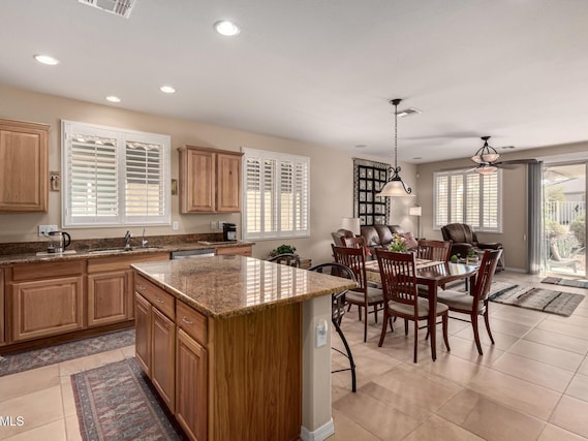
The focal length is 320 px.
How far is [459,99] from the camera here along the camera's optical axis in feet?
12.9

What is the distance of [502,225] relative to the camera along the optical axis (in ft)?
25.0

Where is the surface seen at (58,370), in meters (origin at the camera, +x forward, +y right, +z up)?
(2.77, -2.12, -1.35)

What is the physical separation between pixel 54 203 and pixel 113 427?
276 cm

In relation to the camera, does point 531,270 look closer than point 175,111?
No

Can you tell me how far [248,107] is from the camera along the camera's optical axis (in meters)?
4.15

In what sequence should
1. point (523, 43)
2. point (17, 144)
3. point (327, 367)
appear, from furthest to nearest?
1. point (17, 144)
2. point (523, 43)
3. point (327, 367)

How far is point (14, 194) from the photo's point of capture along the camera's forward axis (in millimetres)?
3184

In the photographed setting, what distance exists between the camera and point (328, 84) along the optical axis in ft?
11.2

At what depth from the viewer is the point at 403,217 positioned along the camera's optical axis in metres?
8.82

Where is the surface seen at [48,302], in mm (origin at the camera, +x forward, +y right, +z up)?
(3136, -2511, -833)

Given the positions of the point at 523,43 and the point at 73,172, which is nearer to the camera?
the point at 523,43

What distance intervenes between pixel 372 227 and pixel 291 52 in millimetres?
5078

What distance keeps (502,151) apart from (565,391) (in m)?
6.05

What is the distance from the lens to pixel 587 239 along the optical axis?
6.59 metres

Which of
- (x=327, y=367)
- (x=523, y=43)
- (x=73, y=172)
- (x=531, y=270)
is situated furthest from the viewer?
(x=531, y=270)

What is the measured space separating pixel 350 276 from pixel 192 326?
4.51ft

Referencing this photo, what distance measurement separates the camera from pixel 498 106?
423cm

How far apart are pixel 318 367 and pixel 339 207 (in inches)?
212

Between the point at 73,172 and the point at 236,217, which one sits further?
the point at 236,217

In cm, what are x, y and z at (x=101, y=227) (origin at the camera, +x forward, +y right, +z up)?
(395, -246, -9)

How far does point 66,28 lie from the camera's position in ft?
7.57

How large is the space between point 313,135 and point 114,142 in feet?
10.7
